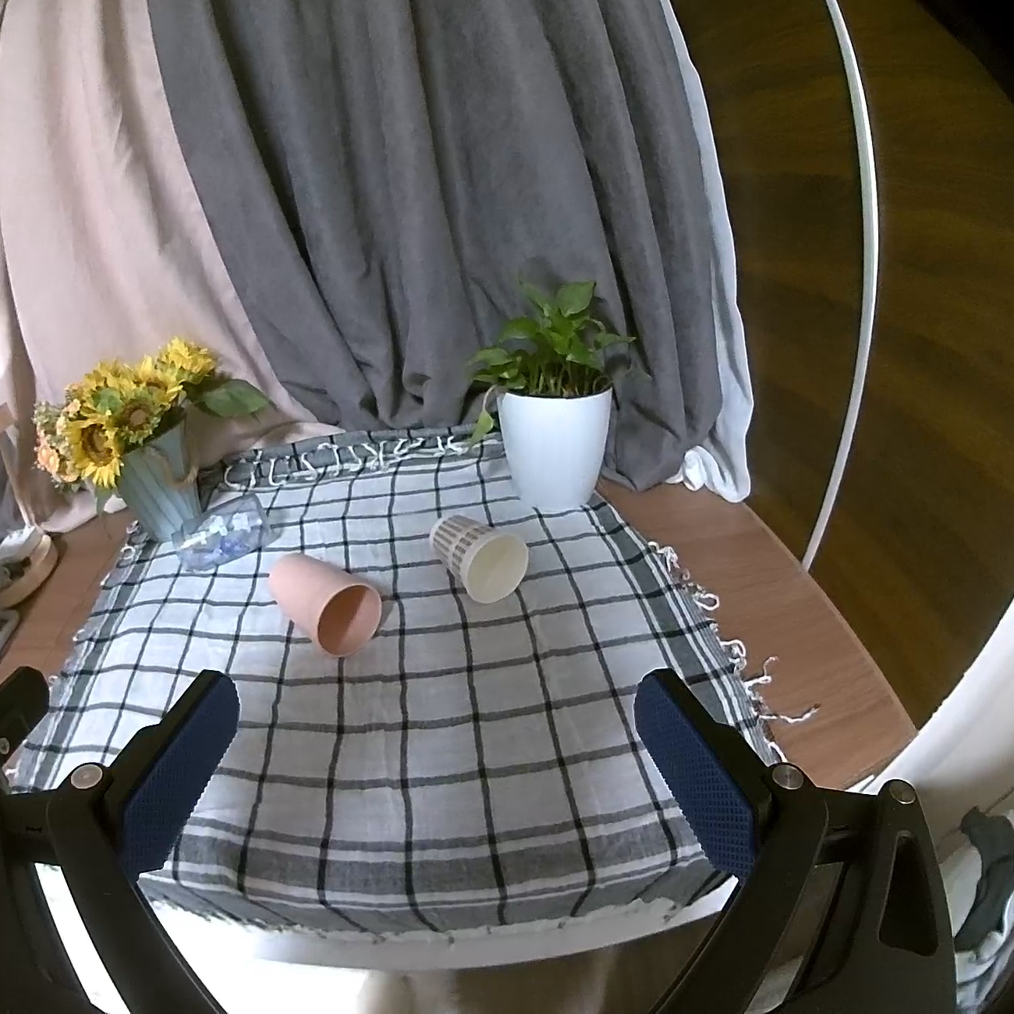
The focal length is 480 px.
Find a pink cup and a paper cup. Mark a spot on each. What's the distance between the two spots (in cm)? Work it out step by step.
Pink cup: pixel (325, 603), depth: about 39.7 cm
Paper cup: pixel (481, 556), depth: about 44.8 cm
Offset in the image plane: about 14.1 cm
Depth offset = 44.8 - 39.7 = 5.1 cm
Distance = sqrt(offset in the image plane^2 + depth offset^2) = sqrt(14.1^2 + 5.1^2) = 15.0 cm
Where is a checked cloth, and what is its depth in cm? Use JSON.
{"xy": [429, 749], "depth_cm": 34.5}
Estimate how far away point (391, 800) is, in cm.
31.1
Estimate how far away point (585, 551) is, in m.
0.516
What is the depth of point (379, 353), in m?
0.652
